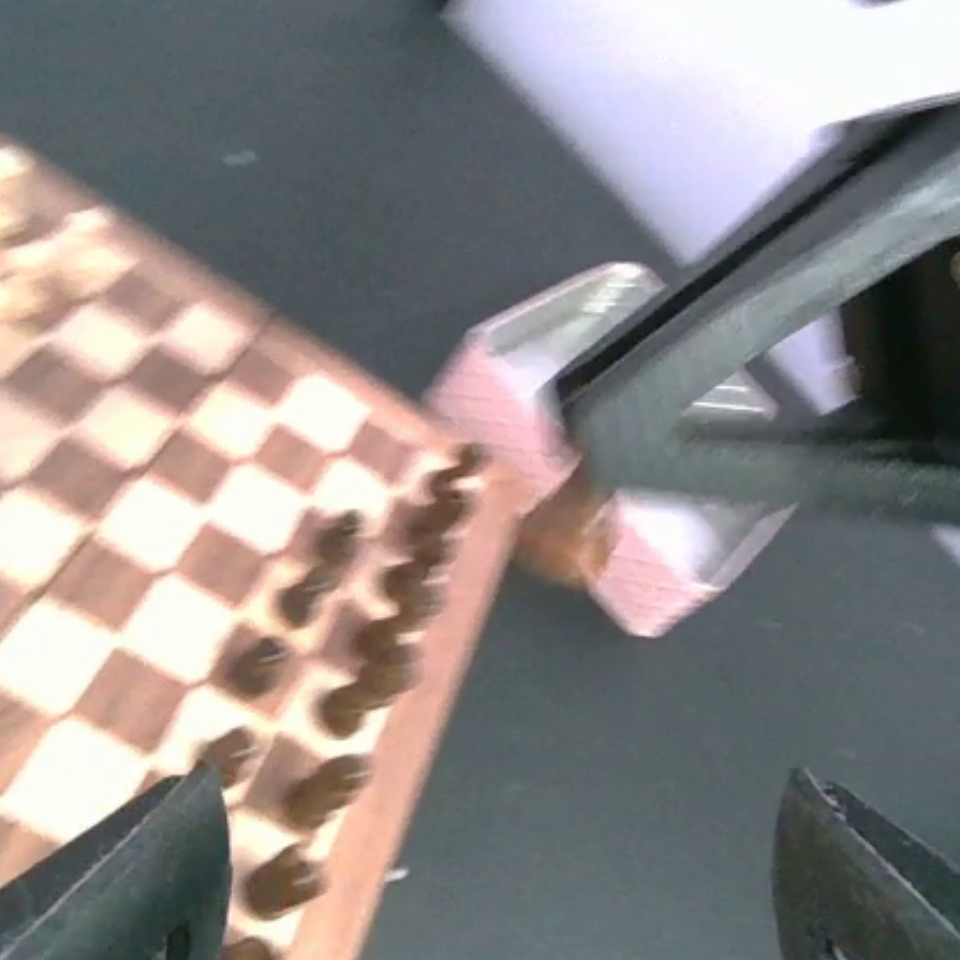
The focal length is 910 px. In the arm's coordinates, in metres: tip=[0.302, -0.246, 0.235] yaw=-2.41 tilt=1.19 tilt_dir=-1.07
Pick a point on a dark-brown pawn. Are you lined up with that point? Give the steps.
Dark-brown pawn: pixel (281, 884)
Spot straight below the gripper: below the image
Error right in the image ≈ 0.027 m
Error up in the image ≈ 0.045 m
Image right, in the arm's axes = (cos(yaw), sin(yaw)) = (cos(-2.41), sin(-2.41)) = (-0.744, -0.668)
Image up, in the arm's axes = (-sin(yaw), cos(yaw)) = (0.668, -0.744)
Move = error right × image right + error up × image up = 0.027 × (-0.744, -0.668) + 0.045 × (0.668, -0.744) = (0.010, -0.052) m
Goal = tip + move = (0.302, -0.246) + (0.010, -0.052) = (0.312, -0.298) m
Distance to move = √(0.010² + (-0.052)²) = 0.053 m
Lined up (within 0.02 m)? 0.053 ≥ 0.02, so no
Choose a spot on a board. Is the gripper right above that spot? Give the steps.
Board: pixel (96, 533)
Spot straight below the gripper: below the image
Error right in the image ≈ -0.050 m
Error up in the image ≈ 0.155 m
Image right, in the arm's axes = (cos(yaw), sin(yaw)) = (cos(-2.41), sin(-2.41)) = (-0.744, -0.668)
Image up, in the arm's axes = (-sin(yaw), cos(yaw)) = (0.668, -0.744)
Move = error right × image right + error up × image up = -0.050 × (-0.744, -0.668) + 0.155 × (0.668, -0.744) = (0.141, -0.082) m
Goal = tip + move = (0.302, -0.246) + (0.141, -0.082) = (0.443, -0.328) m
Distance to move = √(0.141² + (-0.082)²) = 0.163 m
Lined up (within 0.02 m)? 0.163 ≥ 0.02, so no
